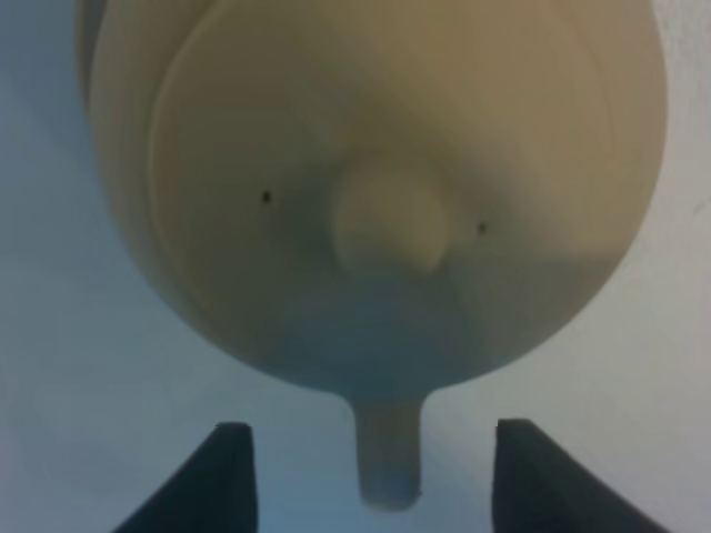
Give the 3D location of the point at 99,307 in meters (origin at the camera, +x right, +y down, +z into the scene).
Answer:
(-0.069, 0.012, 0.185)

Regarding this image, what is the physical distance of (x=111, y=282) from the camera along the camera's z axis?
0.18m

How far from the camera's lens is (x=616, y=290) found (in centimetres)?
18.2

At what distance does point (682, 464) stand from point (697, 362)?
39mm

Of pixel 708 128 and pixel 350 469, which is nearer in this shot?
pixel 708 128

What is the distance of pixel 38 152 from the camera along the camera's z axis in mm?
163

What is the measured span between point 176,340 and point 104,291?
0.077ft

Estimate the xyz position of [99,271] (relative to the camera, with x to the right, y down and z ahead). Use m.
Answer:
(-0.067, 0.002, 0.180)

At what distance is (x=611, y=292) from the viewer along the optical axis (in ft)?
0.60

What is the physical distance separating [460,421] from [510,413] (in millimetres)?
15

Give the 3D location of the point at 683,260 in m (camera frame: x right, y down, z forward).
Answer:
(0.086, -0.001, 0.177)

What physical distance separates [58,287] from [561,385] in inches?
5.64

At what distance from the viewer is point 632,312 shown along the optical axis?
0.608 feet

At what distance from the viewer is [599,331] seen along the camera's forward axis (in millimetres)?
189

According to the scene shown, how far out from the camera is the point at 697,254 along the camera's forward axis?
0.578 ft

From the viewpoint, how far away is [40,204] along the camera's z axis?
0.17 m

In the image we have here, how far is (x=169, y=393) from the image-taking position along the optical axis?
20.1 centimetres

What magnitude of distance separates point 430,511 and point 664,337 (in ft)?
0.31
